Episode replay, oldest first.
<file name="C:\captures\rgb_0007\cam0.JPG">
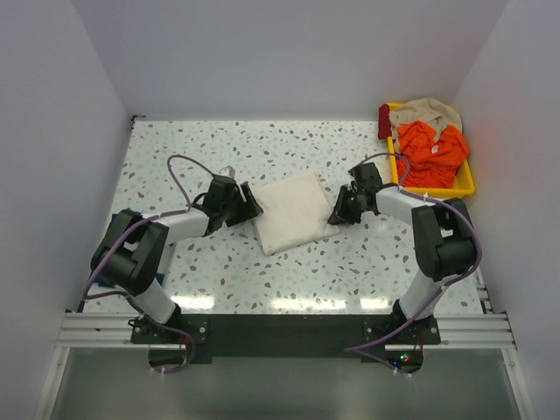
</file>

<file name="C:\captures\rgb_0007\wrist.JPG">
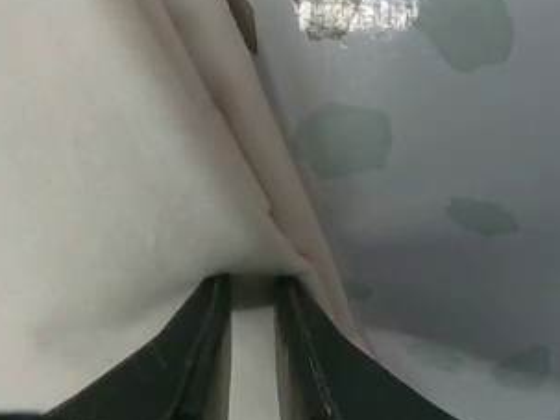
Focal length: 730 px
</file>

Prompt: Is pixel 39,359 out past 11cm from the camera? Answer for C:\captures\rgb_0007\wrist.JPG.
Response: yes

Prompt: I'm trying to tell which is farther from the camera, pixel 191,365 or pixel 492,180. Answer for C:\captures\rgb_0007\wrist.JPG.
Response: pixel 492,180

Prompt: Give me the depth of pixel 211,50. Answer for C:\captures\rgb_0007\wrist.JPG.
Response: 12.4cm

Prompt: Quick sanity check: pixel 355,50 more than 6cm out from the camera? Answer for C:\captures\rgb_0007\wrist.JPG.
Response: yes

